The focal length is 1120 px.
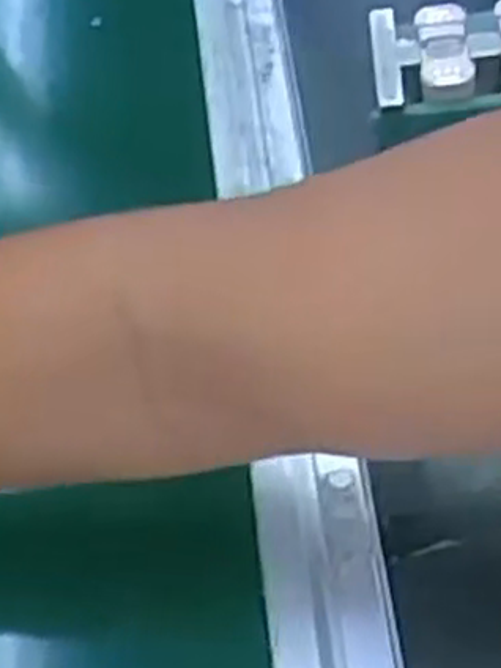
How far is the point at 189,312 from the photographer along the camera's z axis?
285 mm

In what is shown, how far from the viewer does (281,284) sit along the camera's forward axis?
10.64 inches

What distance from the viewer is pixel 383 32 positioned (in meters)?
0.449

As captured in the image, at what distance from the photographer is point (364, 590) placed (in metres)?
0.389

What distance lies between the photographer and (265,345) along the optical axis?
0.903 feet

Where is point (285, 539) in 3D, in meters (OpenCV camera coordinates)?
(0.013, 0.071, 0.394)

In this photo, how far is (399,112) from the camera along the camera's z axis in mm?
436

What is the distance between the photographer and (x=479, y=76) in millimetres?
431

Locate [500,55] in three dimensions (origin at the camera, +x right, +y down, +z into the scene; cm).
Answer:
(10.0, -11.1, 43.4)

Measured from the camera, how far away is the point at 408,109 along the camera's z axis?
17.11 inches

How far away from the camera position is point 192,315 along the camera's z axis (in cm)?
28.5

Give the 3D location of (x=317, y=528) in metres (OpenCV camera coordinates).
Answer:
(0.024, 0.067, 0.394)

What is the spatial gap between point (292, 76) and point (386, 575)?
236 mm
